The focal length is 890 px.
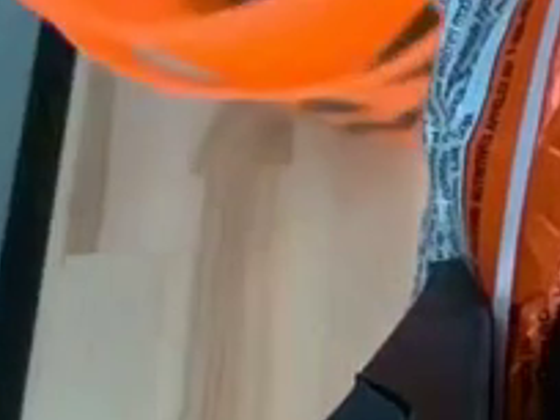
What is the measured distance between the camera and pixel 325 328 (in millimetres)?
278

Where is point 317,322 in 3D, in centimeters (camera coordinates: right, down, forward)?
(1.2, 3.4, 28.0)

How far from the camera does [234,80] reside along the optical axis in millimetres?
195

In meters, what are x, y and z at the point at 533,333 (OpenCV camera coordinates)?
(0.027, 0.013, 0.092)

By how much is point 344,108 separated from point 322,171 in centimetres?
6.1

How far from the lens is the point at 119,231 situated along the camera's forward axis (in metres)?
0.327

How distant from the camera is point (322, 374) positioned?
10.79 inches

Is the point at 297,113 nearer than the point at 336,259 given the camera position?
No

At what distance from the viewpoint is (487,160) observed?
93 millimetres

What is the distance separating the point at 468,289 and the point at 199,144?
23.2 centimetres

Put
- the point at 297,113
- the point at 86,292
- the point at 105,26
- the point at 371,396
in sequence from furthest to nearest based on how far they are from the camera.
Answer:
the point at 86,292 → the point at 297,113 → the point at 105,26 → the point at 371,396

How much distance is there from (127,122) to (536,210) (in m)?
0.264

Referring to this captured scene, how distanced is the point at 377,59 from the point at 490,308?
0.113 m

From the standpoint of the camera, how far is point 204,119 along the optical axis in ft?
1.062

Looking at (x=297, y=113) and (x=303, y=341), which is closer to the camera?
(x=303, y=341)

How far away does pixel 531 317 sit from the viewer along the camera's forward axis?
92 millimetres

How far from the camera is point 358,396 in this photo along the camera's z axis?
0.074m
